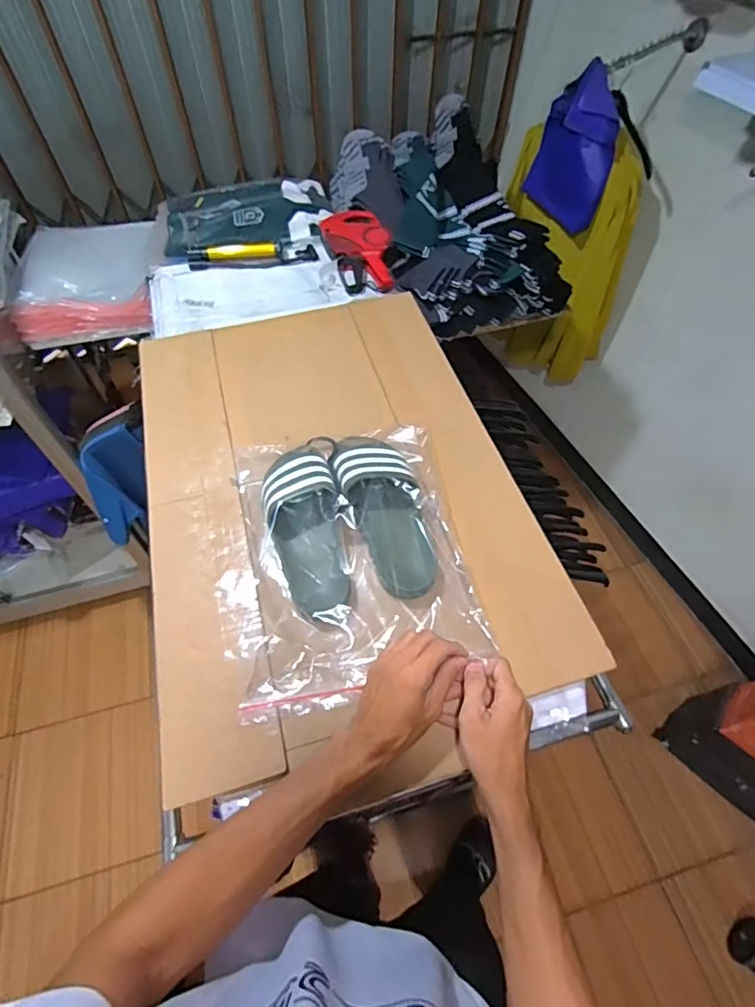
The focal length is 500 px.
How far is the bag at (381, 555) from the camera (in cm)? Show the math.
Endpoints: (330, 437), (330, 707)
True span ≈ 34.0 cm
Span in the image = 707 − 437 = 270 px
Distance = focal length × true span / span in the image = 500 × 34.0 / 270 = 63.0 cm
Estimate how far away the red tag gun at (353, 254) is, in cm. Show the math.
Endpoints: (341, 211), (384, 293)
True span ≈ 18.4 cm
Span in the image = √((384 − 341)² + (293 − 211)²) = 93 px
Distance = focal length × true span / span in the image = 500 × 18.4 / 93 = 98.9 cm
